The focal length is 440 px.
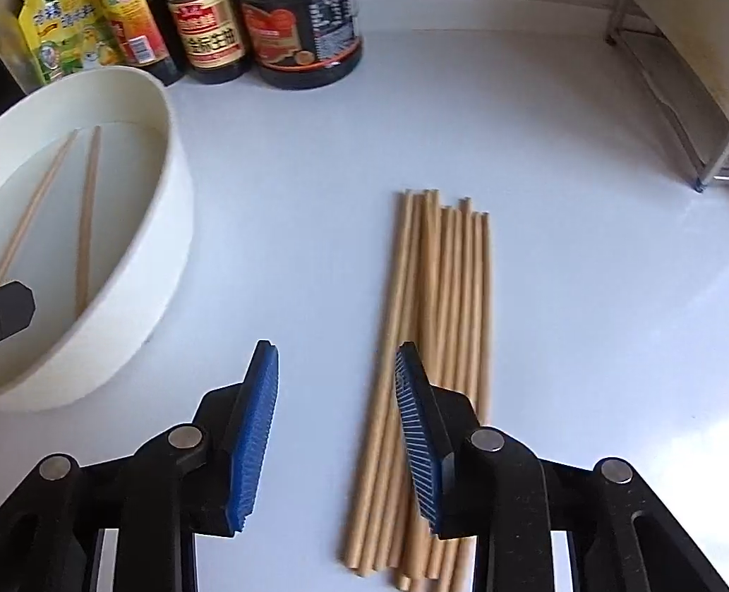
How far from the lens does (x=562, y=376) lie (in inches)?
9.31

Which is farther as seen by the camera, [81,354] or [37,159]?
[37,159]

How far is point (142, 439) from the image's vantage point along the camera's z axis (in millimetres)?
232

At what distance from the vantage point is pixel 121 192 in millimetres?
284

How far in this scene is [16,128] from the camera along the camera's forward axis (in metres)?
0.286

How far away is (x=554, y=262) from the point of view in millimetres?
267

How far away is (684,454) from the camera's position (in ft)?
0.677

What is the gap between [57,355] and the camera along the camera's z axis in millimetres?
173

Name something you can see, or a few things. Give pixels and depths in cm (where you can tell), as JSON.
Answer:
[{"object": "metal rack", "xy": [701, 59]}, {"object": "round white basin", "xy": [175, 172], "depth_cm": 22.4}]

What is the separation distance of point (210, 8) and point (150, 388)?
0.303m

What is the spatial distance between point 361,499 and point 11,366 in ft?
0.823

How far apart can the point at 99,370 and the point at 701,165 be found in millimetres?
464

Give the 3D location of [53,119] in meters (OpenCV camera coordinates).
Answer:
(-0.289, -0.159, 0.304)

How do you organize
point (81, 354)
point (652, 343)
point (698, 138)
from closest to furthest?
point (81, 354) < point (652, 343) < point (698, 138)

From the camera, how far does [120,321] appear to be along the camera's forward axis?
0.206 metres

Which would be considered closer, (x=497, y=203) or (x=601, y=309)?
(x=601, y=309)

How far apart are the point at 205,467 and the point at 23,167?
412 millimetres

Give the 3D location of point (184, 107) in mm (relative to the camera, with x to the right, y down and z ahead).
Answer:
(-169, -176, 357)
